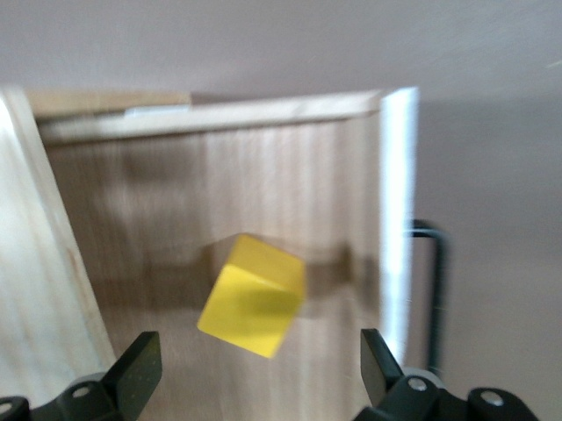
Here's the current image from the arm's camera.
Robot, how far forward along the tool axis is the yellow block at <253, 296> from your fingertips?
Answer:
2.2 centimetres
